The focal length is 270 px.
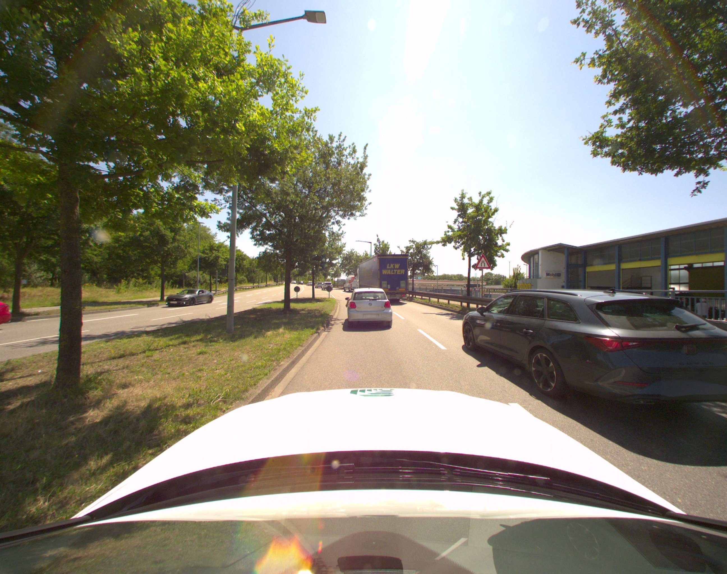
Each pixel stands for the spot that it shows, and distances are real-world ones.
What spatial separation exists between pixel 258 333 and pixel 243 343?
1238 mm

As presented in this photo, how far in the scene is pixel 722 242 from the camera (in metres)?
15.5

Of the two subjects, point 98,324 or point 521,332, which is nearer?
point 521,332

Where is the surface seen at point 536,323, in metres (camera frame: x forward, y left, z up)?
(4.04, -2.50, -0.56)

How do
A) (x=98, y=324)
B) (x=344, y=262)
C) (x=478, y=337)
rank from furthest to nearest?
1. (x=344, y=262)
2. (x=98, y=324)
3. (x=478, y=337)

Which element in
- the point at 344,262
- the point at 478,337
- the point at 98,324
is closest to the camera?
the point at 478,337

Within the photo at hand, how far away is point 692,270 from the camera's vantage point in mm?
25192

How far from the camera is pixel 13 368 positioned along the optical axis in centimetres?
466

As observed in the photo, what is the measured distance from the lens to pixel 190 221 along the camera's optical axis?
5.90m

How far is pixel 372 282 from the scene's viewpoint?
25070 millimetres

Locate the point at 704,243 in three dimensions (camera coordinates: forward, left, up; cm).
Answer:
(1652, -2039, 254)

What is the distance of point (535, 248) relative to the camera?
2771cm

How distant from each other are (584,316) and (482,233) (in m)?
12.1

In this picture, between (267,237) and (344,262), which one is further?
(344,262)

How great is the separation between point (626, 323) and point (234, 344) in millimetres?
7477

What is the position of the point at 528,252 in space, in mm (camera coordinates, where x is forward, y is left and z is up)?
(29010, -17066, 3521)

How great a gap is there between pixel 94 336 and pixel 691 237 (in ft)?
101

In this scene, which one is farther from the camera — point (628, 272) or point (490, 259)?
point (628, 272)

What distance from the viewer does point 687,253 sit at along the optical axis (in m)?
17.3

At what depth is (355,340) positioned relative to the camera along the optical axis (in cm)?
755

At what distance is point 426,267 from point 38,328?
82.9 feet

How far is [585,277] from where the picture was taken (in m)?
24.5

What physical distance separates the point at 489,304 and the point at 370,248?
41.8 metres
